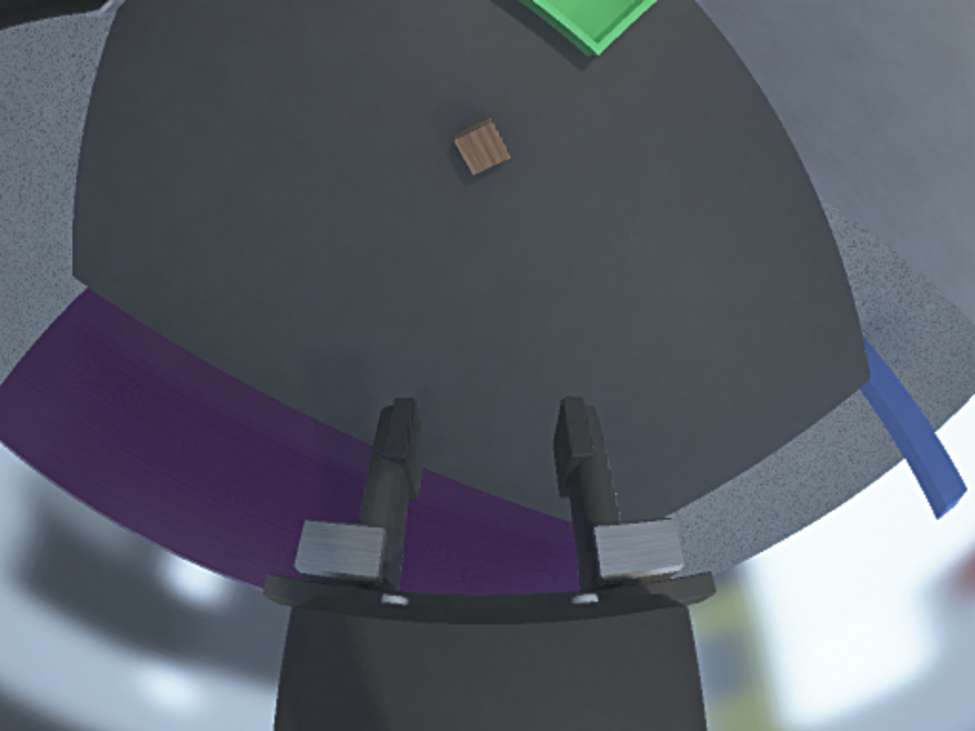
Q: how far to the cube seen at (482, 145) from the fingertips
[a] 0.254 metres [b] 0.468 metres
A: a
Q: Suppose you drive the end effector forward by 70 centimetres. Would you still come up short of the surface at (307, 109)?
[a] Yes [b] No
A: b
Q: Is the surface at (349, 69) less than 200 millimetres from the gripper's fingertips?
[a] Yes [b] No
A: b
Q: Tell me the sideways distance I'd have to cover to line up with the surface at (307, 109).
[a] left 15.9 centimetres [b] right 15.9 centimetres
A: a
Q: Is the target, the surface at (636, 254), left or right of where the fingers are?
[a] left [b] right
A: b
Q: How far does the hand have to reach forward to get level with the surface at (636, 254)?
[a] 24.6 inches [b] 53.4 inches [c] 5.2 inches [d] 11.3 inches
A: d
